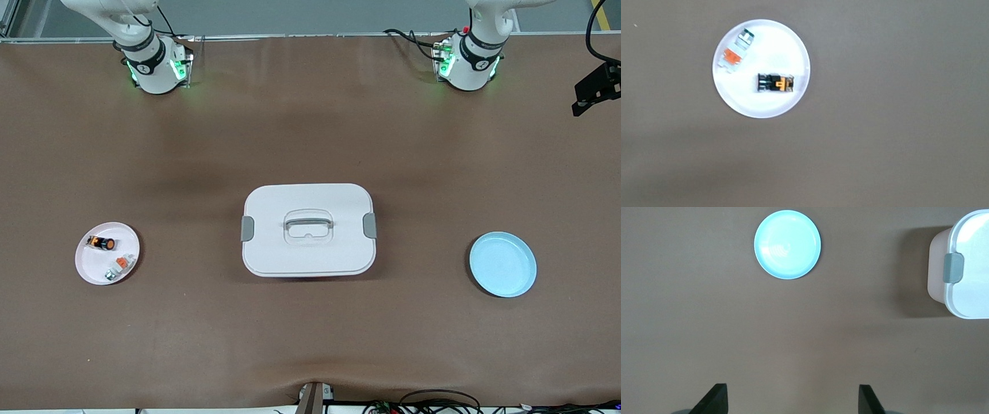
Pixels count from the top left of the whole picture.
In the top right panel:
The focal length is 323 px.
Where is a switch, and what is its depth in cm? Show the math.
Location: (776, 82)
Edges: (757, 83), (793, 83)
Span in pixels = 793 - 757 = 36 px
True span: about 6.8 cm
Distance from the camera = focal length * true span / span in pixels = 323 * 6.8 / 36 = 61.0 cm
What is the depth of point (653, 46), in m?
0.62
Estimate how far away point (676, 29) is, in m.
0.61
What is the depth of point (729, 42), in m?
0.60
